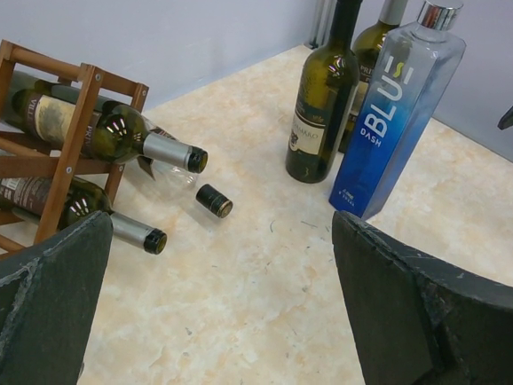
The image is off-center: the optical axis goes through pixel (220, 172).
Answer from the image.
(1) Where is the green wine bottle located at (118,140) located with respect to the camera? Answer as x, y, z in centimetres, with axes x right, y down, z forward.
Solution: (-11.5, -3.6, 43.5)
